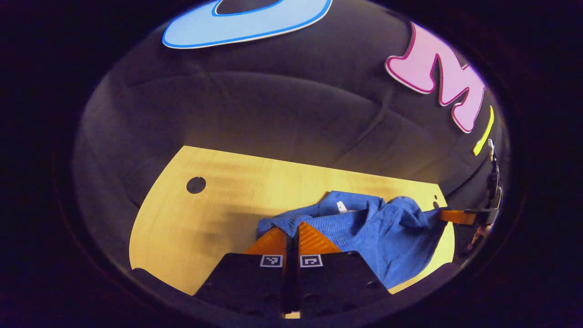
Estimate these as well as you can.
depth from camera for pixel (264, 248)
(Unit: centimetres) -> 8.8 cm
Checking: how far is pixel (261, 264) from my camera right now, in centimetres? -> 6.4 cm
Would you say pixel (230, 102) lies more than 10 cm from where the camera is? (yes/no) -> yes
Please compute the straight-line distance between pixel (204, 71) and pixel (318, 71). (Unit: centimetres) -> 18.2 cm
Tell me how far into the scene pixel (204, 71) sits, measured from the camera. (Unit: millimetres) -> 152 mm
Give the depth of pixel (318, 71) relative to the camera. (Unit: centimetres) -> 16.8 cm
